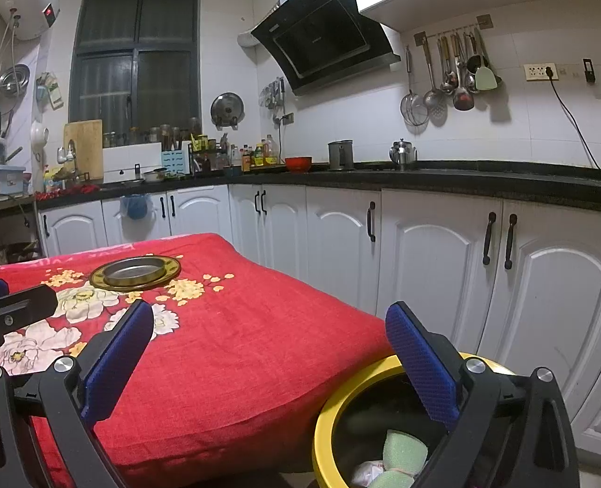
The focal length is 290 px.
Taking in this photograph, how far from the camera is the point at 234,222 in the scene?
1.847 meters

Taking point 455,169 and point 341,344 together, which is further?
point 455,169

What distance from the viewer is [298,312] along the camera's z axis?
1.307 ft

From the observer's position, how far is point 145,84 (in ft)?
6.187

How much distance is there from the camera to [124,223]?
4.795 feet

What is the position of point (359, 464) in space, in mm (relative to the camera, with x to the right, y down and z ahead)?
(72, 241, 240)

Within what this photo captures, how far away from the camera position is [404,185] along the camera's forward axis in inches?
30.14

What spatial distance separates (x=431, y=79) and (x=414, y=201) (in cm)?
78.1

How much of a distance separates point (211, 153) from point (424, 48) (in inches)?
68.57

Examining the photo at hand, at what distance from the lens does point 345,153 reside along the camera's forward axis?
55.10 inches

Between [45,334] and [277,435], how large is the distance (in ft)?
1.115

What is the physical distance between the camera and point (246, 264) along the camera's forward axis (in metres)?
0.579

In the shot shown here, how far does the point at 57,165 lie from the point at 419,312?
2.273 metres

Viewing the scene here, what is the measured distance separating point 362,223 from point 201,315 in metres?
0.681

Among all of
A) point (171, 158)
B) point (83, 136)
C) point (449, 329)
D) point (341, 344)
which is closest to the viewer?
point (341, 344)

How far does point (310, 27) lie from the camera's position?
130.3 cm

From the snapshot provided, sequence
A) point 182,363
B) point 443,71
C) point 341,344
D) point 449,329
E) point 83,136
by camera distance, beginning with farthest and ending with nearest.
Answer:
point 83,136 > point 443,71 > point 449,329 > point 341,344 > point 182,363

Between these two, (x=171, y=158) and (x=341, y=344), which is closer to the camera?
(x=341, y=344)

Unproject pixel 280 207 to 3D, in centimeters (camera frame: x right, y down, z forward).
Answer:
(-9.6, -17.5, 136.1)

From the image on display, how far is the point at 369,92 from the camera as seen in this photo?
1416 mm

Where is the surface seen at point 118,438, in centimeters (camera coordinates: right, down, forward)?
(-14.5, 16.9, 16.5)

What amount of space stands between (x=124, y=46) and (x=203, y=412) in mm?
2750

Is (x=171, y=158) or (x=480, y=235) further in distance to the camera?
(x=171, y=158)
